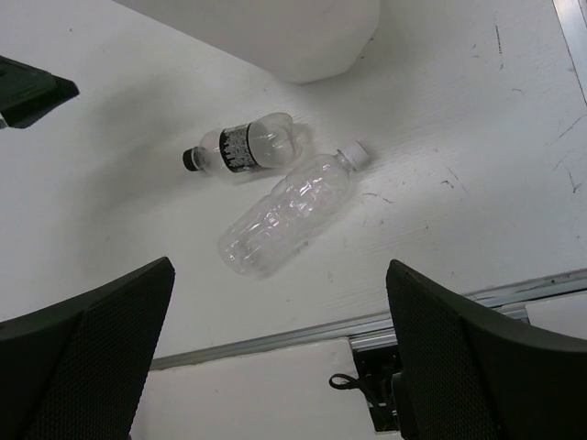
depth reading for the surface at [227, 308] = 514 millimeters.
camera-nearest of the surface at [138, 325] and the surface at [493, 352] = The surface at [493, 352].
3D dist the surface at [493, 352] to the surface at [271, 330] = 449 millimeters.
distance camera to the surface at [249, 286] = 499 millimeters.
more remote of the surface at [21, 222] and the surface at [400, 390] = The surface at [21, 222].
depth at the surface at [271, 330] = 495 millimeters.
